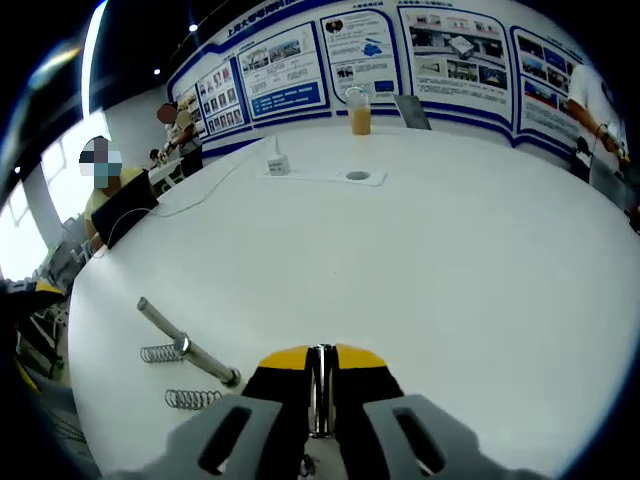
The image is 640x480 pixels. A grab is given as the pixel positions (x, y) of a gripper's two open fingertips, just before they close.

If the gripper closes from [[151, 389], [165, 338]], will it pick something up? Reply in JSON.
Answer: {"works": false, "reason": "misses"}

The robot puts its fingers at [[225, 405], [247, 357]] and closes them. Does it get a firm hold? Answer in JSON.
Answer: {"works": false, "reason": "misses"}

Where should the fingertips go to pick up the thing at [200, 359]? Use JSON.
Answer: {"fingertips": [[197, 385], [221, 344]]}

